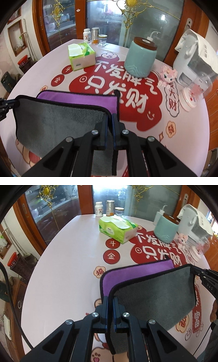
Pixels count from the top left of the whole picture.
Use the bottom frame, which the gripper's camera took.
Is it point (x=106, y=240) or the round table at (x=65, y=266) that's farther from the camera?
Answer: point (x=106, y=240)
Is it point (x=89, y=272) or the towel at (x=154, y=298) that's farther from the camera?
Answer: point (x=89, y=272)
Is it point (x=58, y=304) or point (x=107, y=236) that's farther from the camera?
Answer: point (x=107, y=236)
